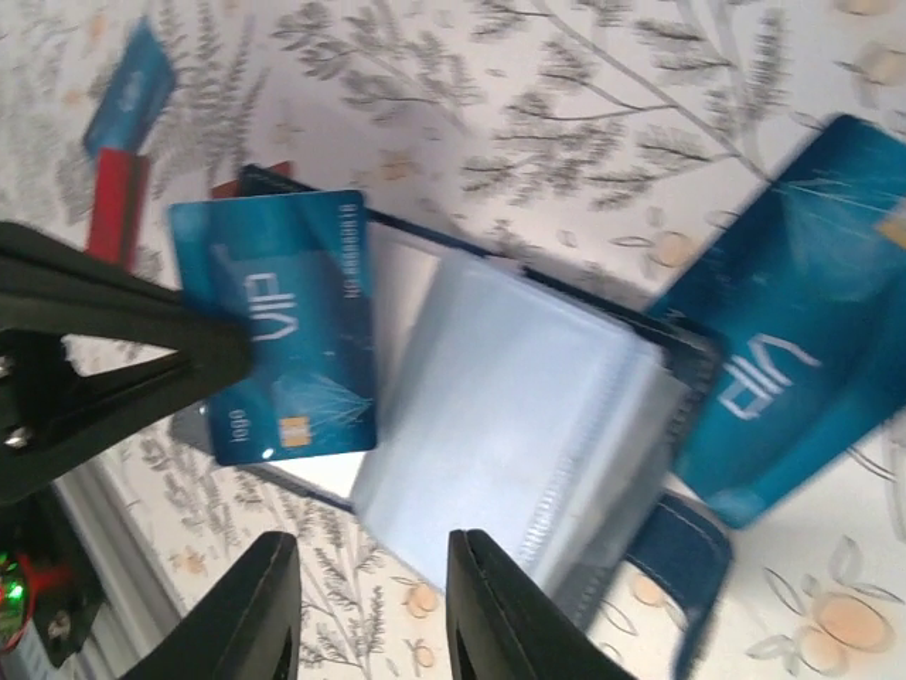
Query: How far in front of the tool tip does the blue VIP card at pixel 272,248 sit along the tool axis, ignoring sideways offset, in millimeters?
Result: Approximately 88 mm.
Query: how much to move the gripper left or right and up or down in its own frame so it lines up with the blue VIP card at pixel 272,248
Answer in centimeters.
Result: Move the gripper 3.1 cm left and 2.4 cm up.
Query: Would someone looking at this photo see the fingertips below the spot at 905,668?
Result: No.
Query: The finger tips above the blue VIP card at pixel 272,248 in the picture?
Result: No.
